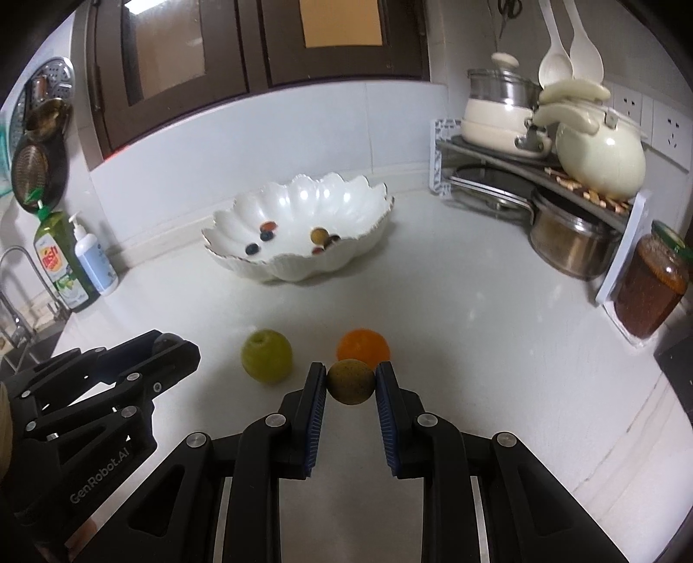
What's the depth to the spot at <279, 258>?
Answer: 26.2 centimetres
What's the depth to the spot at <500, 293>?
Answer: 29.4 centimetres
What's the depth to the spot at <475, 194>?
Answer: 39.8 centimetres
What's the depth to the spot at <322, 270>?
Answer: 31.4 centimetres
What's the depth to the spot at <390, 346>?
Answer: 25.6 centimetres
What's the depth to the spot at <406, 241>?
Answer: 39.5 centimetres
